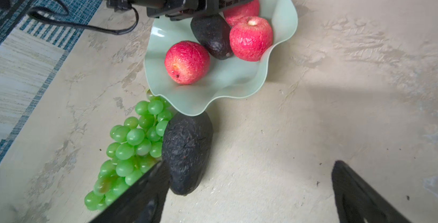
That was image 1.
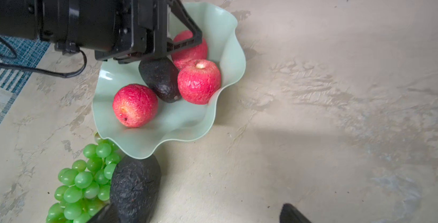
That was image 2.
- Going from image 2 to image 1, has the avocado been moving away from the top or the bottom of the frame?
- the bottom
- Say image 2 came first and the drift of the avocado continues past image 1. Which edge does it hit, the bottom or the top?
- the top
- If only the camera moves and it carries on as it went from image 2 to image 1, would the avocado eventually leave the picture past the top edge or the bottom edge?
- the top edge
